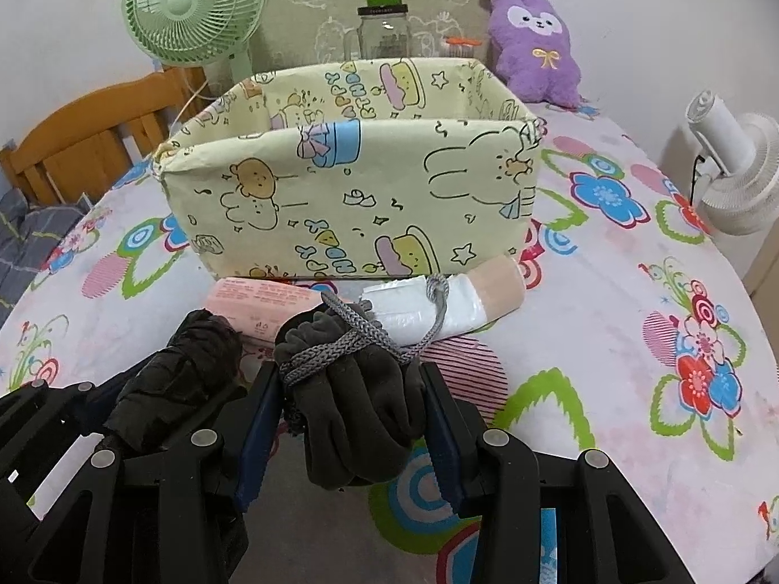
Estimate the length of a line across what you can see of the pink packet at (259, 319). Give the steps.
Actual size: about 3.4 cm
Edge pixels: (255, 341), (267, 280)
Size in the image = sqrt((267 - 255)^2 + (341 - 280)^2) = 62 px
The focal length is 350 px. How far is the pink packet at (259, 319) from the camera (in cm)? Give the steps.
Distance from the camera = focal length * actual size / size in the image = 350 * 3.4 / 62 = 19.2 cm
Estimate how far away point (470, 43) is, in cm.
40.7
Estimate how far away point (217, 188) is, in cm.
16.2
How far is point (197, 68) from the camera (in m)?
0.552
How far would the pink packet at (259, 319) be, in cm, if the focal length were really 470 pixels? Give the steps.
Distance from the camera = focal length * actual size / size in the image = 470 * 3.4 / 62 = 25.8 cm
